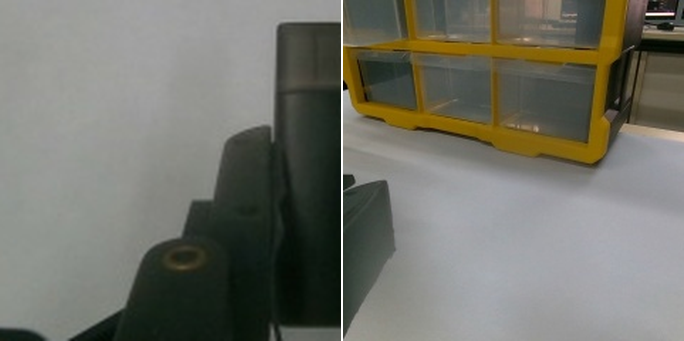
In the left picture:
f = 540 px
(1) how far away is the spot at pixel 86,290 from the camera in this shot
Measure in millimeters. Digits only.
Solution: 152
(2) nearer the camera? the small dark cylinder at 314,177 or the spot at pixel 68,83
Solution: small dark cylinder at 314,177
(3) Give me the depth of the spot at pixel 56,150. Measure in millimeters. Digits only.
Solution: 169
